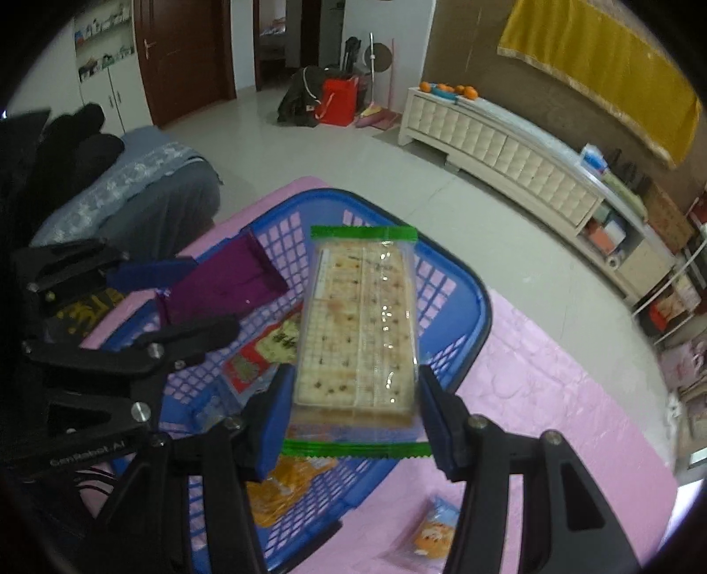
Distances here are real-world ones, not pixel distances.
[INFO] pixel (313, 119) to pixel (137, 251) straight line: 144.2 cm
[INFO] pixel (260, 326) to pixel (466, 97) straight line: 142.3 cm
[INFO] pixel (134, 396) to pixel (402, 466) straight line: 21.7 cm
[INFO] depth of pixel (260, 326): 22.9 cm
[INFO] farther item, pixel (402, 466) vs pixel (313, 119): pixel (313, 119)
[INFO] pixel (134, 396) vs pixel (466, 97) farther: pixel (466, 97)
[INFO] distance camera to pixel (137, 251): 42.7 cm
